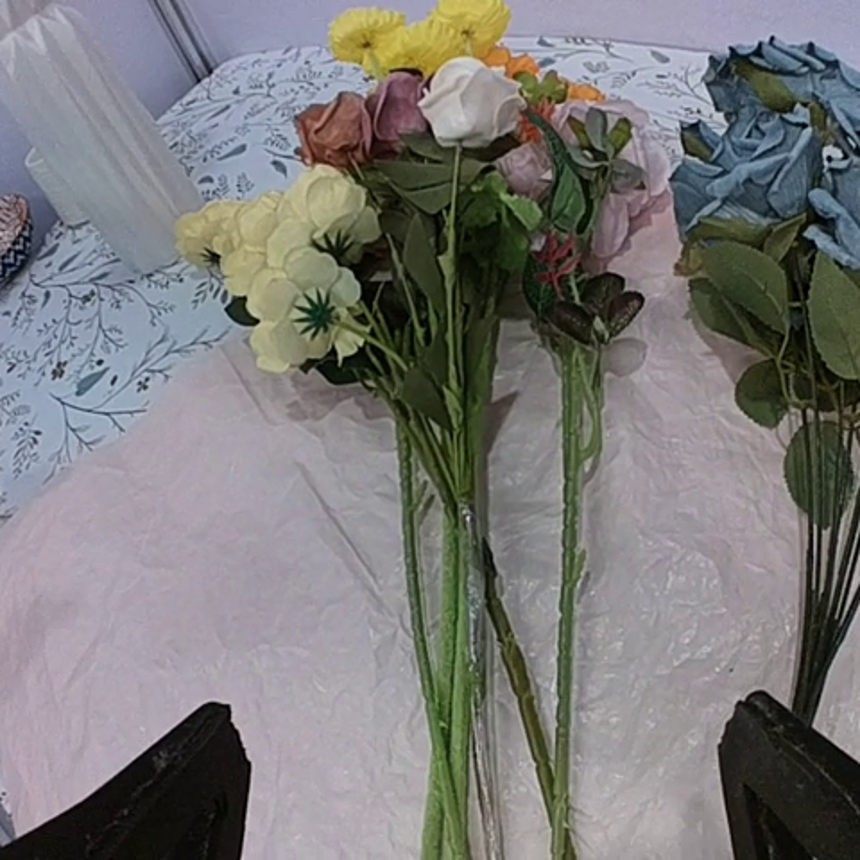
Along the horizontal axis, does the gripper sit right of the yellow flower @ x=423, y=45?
yes
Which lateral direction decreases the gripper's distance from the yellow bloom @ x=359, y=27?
left
